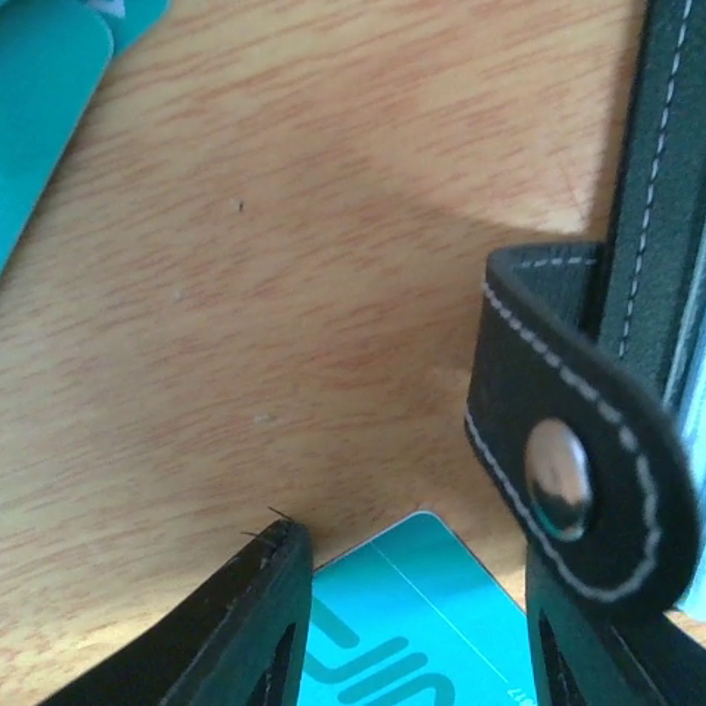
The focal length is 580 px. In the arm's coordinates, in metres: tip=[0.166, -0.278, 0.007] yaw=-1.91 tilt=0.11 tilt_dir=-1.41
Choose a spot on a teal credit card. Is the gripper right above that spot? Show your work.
Teal credit card: pixel (405, 625)
Spot straight below the gripper: (417, 545)
Offset right in the image ≈ -0.002 m
Offset up in the image ≈ -0.019 m
Image right, in the arm's axes = (cos(yaw), sin(yaw)) = (cos(-1.91), sin(-1.91)) = (-0.333, -0.943)
Image up, in the arm's axes = (-sin(yaw), cos(yaw)) = (0.943, -0.333)
Move = offset right × image right + offset up × image up = -0.002 × (-0.333, -0.943) + (-0.019) × (0.943, -0.333) = (-0.017, 0.008) m
New position = tip + move = (0.166, -0.278) + (-0.017, 0.008) = (0.149, -0.270) m
Distance to move = √((-0.017)² + 0.008²) = 0.019 m
Lined up (within 0.02 m)? 0.019 < 0.02, so yes
